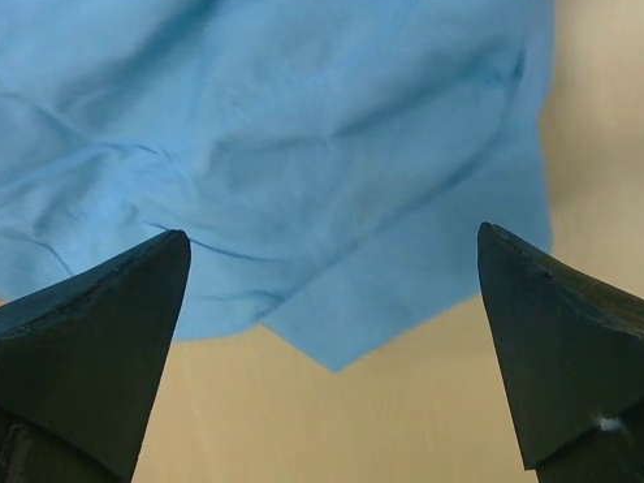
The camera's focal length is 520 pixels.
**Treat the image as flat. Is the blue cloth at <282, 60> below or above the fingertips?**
Above.

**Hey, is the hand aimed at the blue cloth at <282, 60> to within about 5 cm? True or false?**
True.

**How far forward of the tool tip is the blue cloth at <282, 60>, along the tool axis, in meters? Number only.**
0.101

